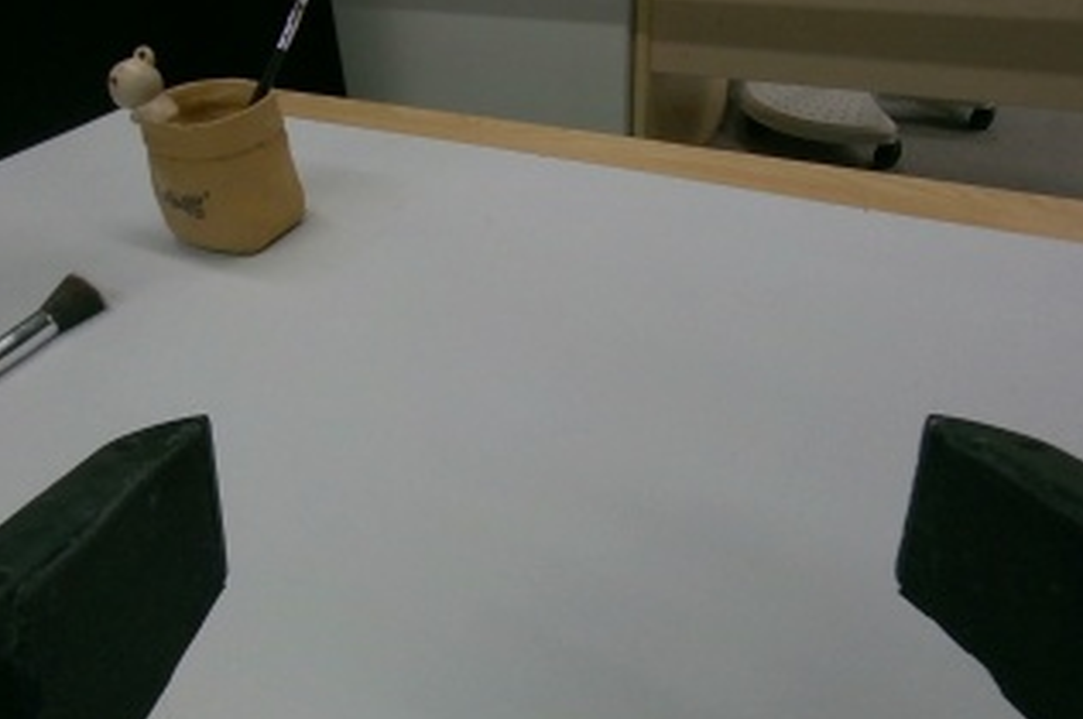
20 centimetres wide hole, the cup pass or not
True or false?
True
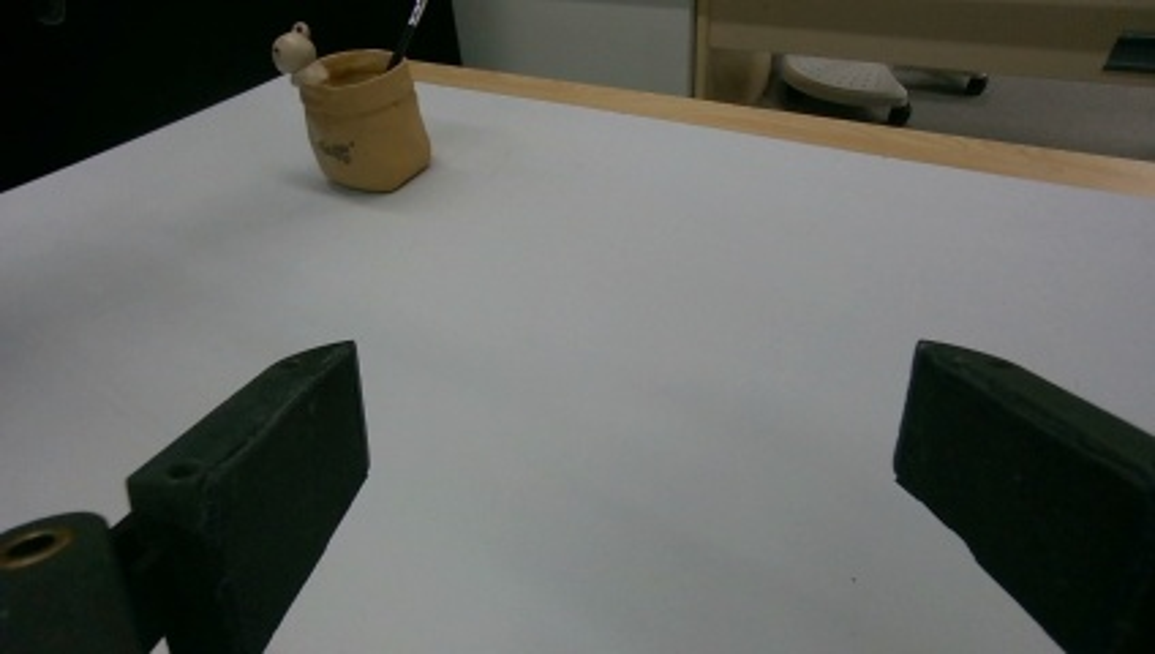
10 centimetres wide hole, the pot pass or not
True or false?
True
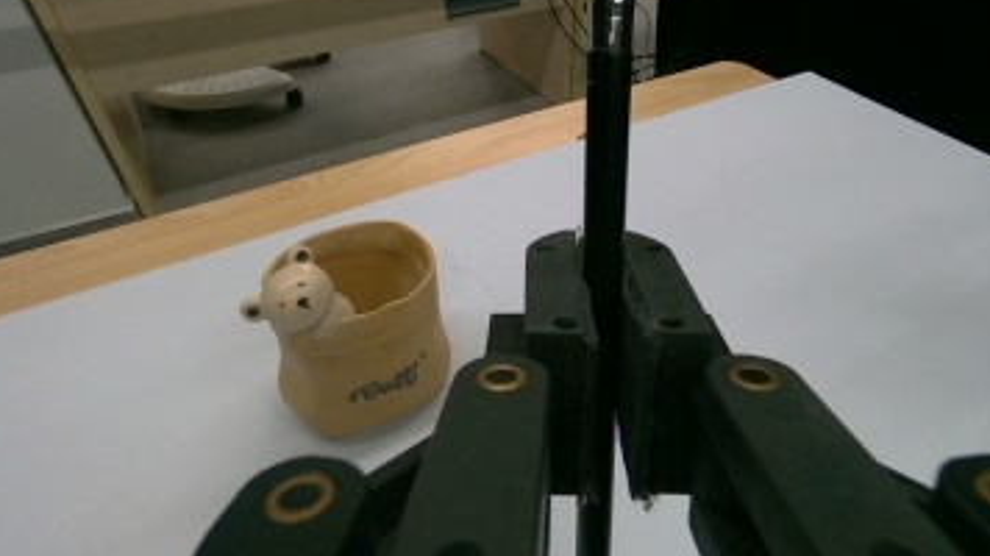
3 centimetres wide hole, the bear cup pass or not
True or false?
False
